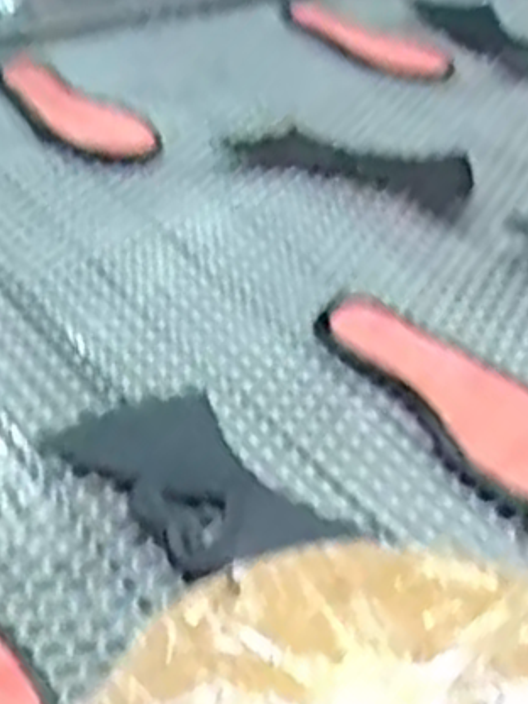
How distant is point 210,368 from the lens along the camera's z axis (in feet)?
2.527

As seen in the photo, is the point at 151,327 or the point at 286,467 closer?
the point at 286,467

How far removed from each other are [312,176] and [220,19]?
36.9 cm

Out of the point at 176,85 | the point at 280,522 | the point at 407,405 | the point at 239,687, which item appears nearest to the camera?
the point at 239,687

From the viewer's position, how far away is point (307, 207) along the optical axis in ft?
3.045

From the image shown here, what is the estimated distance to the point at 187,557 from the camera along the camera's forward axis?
0.632 meters

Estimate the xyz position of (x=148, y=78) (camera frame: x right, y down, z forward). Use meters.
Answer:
(-0.106, -0.251, 1.117)

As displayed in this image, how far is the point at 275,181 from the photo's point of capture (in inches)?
37.68

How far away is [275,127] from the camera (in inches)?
41.81

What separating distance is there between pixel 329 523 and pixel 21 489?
0.170 meters

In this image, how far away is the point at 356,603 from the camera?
1.611 ft

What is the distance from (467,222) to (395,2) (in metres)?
0.430

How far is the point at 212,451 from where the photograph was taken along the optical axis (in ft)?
2.268

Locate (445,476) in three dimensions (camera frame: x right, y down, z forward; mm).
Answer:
(103, 70, 693)

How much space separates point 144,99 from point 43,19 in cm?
20.3

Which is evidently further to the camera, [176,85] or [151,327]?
[176,85]

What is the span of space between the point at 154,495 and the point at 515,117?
0.598 metres

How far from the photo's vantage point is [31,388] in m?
0.750

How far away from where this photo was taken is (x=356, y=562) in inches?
20.05

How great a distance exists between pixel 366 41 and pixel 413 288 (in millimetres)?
422

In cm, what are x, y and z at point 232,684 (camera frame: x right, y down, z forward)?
(-1.1, 12.1, 45.5)

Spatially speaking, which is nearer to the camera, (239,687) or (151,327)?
(239,687)

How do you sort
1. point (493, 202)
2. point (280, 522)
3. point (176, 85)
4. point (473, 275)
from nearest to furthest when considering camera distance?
point (280, 522)
point (473, 275)
point (493, 202)
point (176, 85)
